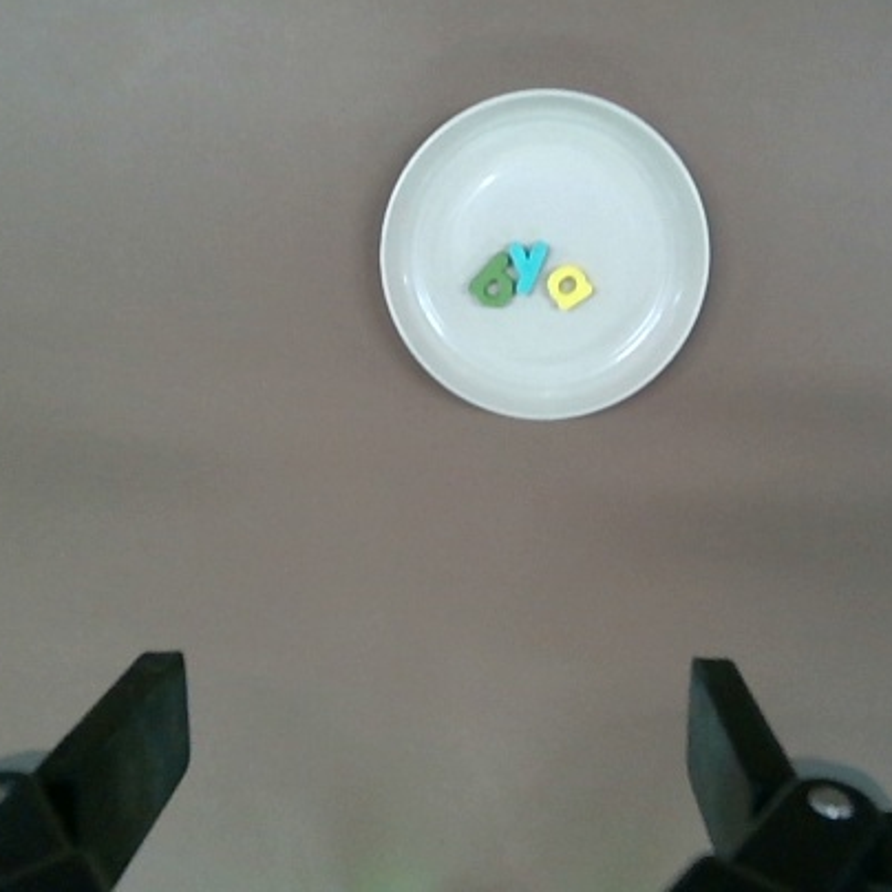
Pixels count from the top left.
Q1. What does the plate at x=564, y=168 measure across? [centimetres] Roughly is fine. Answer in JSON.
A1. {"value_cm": 20}

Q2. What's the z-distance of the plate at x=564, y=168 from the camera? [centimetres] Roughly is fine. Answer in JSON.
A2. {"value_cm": 52}

